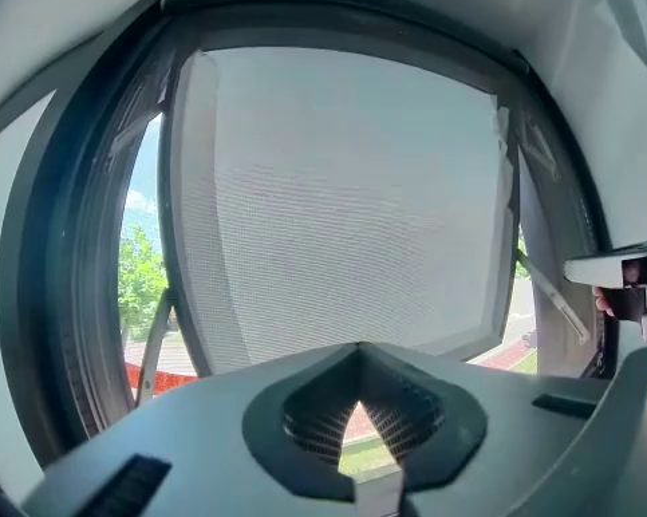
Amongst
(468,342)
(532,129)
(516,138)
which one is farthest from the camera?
(468,342)

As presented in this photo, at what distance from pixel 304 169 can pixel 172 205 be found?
24.3 centimetres

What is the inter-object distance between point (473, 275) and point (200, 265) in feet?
2.043

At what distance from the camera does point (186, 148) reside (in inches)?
12.21

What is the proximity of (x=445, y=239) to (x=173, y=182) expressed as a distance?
1.846 ft

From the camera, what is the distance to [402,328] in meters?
0.441

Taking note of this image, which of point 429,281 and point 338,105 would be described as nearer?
point 338,105

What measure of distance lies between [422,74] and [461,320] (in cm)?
65.0

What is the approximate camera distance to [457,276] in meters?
0.434

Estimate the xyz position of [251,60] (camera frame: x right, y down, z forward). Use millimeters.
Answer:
(-162, -380, 290)

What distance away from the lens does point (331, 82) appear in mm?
318

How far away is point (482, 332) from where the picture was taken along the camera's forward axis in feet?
1.602

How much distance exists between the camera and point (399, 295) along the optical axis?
0.423 meters

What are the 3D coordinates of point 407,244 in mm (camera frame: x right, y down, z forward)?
(178, -28, 401)

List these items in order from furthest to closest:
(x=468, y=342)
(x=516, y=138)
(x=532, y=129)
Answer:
1. (x=468, y=342)
2. (x=516, y=138)
3. (x=532, y=129)

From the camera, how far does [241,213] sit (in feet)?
1.162

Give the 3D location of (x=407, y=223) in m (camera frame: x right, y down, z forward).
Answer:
(0.176, -0.073, 0.392)

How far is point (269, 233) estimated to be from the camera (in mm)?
367

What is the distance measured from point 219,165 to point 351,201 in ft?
0.834

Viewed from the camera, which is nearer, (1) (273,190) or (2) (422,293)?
(1) (273,190)

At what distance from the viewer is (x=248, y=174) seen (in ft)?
1.121

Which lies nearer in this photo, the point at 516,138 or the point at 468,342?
the point at 516,138

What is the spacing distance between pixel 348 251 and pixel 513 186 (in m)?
0.479
